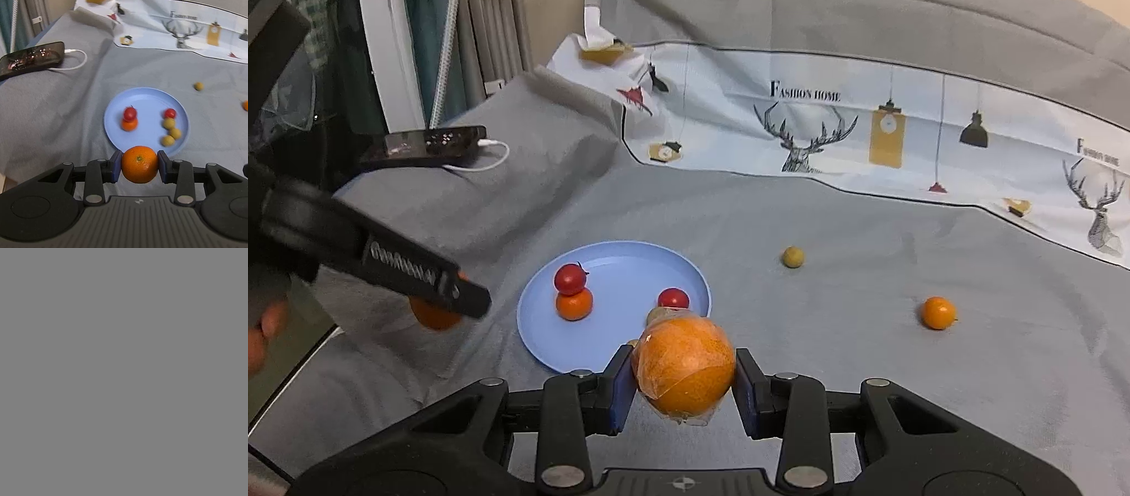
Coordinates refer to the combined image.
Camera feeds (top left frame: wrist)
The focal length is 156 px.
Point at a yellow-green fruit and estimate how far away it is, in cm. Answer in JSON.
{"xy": [198, 85], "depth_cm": 45.1}
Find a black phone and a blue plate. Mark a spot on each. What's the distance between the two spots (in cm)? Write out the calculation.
Black phone: at (30, 60), depth ~ 22.7 cm
Blue plate: at (145, 99), depth ~ 40.1 cm
Difference across the image ~ 23.1 cm
Depth difference = 40.1 - 22.7 = 17.4 cm
Straight-line distance = sqrt(difference across the image**2 + depth difference**2) = sqrt(23.1**2 + 17.4**2) = 28.9 cm
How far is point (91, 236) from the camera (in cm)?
3.8
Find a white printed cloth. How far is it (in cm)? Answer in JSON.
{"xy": [208, 33], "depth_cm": 58.5}
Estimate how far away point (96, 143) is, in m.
0.325
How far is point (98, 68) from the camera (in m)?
0.440
